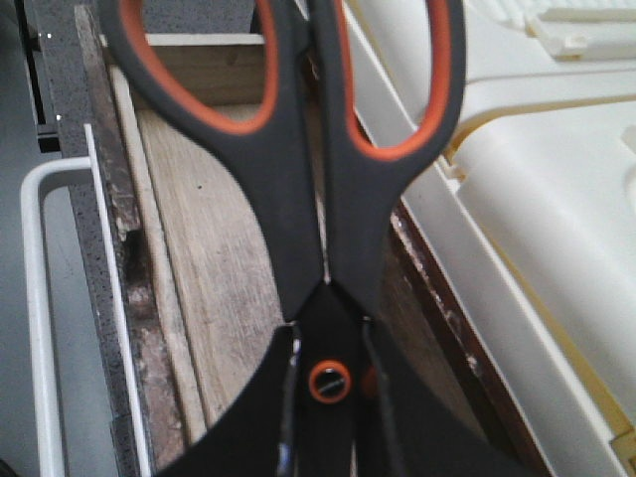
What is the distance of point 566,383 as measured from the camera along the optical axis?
151mm

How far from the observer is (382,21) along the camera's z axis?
0.203 m

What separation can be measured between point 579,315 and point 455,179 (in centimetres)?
6.4

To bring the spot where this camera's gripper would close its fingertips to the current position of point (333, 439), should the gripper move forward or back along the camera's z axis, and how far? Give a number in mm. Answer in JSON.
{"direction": "back", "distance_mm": 28}

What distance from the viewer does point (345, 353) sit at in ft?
0.318

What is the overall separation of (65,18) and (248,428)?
1.837 feet

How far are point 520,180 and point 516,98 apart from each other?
0.039 metres

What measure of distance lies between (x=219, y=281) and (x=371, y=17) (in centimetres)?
14.8

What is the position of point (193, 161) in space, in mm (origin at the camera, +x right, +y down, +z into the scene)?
(-79, -41, 299)

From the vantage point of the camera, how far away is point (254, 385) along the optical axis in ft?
0.274

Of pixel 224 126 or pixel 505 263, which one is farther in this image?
pixel 505 263

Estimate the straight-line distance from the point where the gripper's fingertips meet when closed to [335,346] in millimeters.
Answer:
21

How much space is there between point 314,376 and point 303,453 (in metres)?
0.027

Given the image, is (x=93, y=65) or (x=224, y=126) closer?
(x=224, y=126)

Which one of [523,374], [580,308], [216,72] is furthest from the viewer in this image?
[216,72]

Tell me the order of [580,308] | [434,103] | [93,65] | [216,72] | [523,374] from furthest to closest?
[216,72] > [93,65] > [523,374] > [580,308] > [434,103]

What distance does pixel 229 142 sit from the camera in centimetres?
8.9

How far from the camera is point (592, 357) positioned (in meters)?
0.145

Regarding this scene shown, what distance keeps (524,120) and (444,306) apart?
7.3cm

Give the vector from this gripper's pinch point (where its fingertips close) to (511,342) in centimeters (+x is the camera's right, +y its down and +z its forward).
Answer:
(6.4, 0.7, 5.0)

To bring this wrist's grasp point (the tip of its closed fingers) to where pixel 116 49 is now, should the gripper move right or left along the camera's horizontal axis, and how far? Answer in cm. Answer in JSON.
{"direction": "left", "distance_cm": 3.6}

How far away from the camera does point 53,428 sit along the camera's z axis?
0.168 meters

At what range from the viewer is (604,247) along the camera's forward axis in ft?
0.464

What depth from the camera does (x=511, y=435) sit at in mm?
169

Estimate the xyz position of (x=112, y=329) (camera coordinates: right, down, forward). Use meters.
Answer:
(-0.148, 0.072, 0.348)

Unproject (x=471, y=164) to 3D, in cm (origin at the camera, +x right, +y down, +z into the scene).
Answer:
(5.3, -2.3, 17.3)

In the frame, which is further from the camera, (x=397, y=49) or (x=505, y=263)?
(x=397, y=49)
